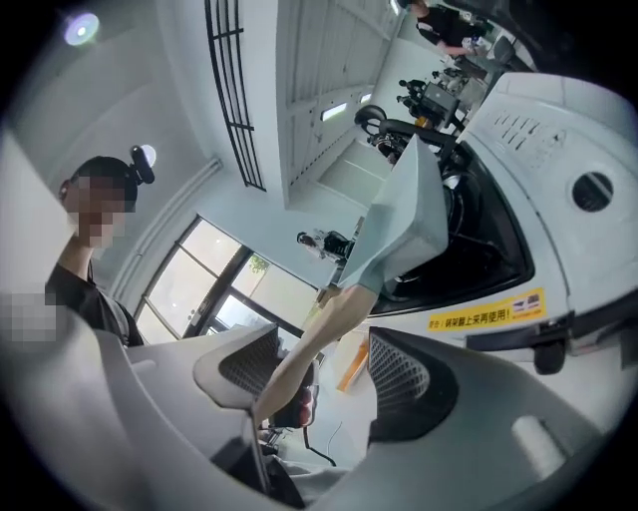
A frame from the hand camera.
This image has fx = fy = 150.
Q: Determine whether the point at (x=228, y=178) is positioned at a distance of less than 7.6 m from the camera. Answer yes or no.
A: yes
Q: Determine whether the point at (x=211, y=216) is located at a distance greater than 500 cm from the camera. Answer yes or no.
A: no
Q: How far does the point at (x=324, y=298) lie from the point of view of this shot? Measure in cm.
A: 256.2 cm
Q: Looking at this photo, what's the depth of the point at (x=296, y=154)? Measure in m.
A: 2.749 m
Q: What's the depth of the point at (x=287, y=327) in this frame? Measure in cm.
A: 267.7 cm
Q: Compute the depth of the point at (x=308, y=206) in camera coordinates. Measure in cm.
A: 334.0 cm
